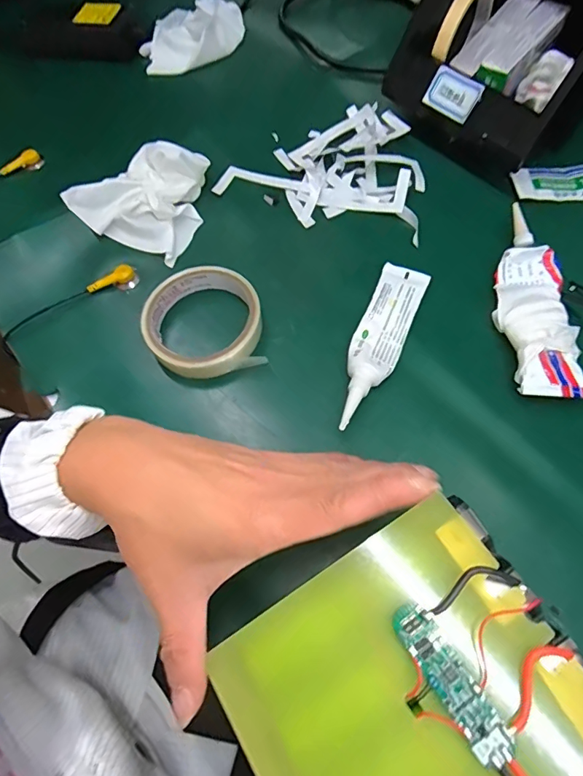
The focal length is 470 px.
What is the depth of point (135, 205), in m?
0.40
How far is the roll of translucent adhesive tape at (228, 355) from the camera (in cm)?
37.1
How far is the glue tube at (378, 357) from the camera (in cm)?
35.3
